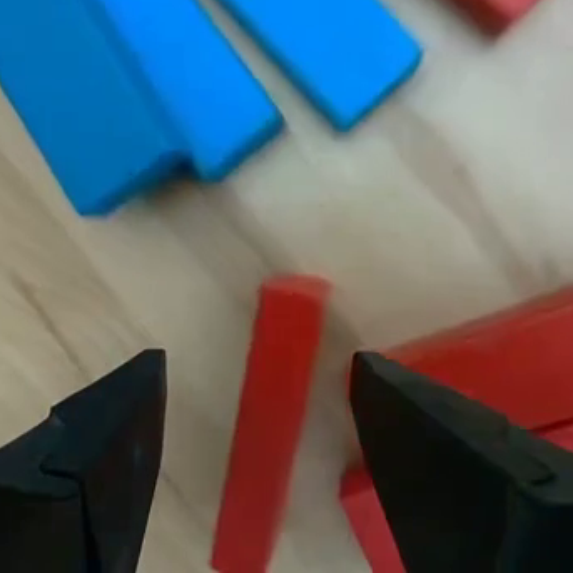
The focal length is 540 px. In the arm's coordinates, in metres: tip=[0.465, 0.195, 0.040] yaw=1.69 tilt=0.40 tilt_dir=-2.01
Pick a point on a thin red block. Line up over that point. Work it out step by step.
Thin red block: pixel (271, 415)
Going straight down, the gripper lands at: (286, 343)
Error right in the image ~ -0.003 m
Error up in the image ~ -0.019 m
Image right, in the arm's axes = (cos(yaw), sin(yaw)) = (cos(1.69), sin(1.69)) = (-0.119, 0.993)
Image up, in the arm's axes = (-sin(yaw), cos(yaw)) = (-0.993, -0.119)
Move = error right * image right + error up * image up = -0.003 * (-0.119, 0.993) + (-0.019) * (-0.993, -0.119) = (0.019, -0.001) m
New position = tip + move = (0.465, 0.195) + (0.019, -0.001) = (0.484, 0.194) m
Distance to move = sqrt(0.019**2 + (-0.001)**2) = 0.019 m
Lined up before moving (within 0.02 m)? 0.019 < 0.02, so yes
